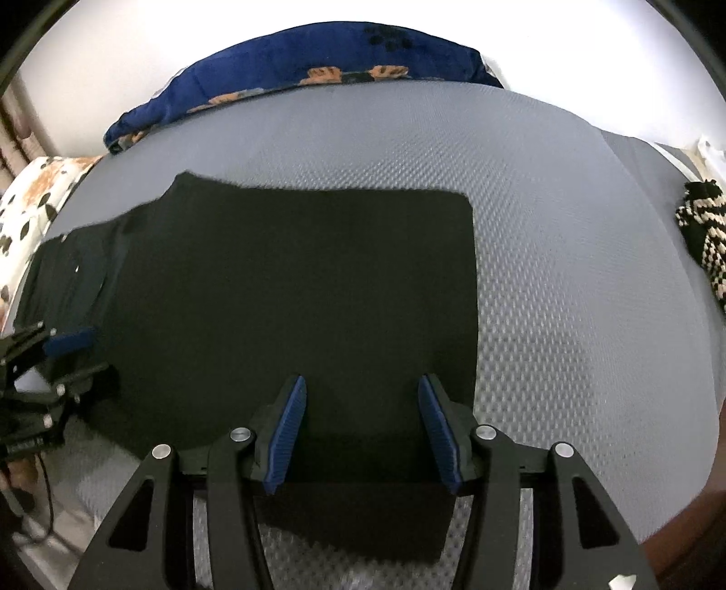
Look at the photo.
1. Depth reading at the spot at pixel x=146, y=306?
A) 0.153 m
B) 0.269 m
A
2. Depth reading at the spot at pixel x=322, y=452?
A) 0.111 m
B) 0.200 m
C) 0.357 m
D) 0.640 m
A
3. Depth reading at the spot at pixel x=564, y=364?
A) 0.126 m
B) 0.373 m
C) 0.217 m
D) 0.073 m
A
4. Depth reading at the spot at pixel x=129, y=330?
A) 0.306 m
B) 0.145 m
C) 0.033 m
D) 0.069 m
B
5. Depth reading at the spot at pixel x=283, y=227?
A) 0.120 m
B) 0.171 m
B
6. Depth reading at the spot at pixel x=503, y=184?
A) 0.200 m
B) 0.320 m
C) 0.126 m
A
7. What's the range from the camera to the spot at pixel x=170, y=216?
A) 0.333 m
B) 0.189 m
B
